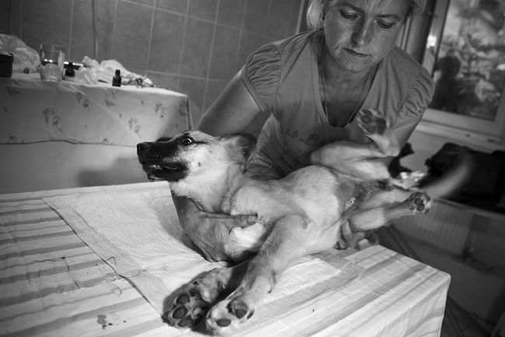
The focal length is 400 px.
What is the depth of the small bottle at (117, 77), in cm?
267.2
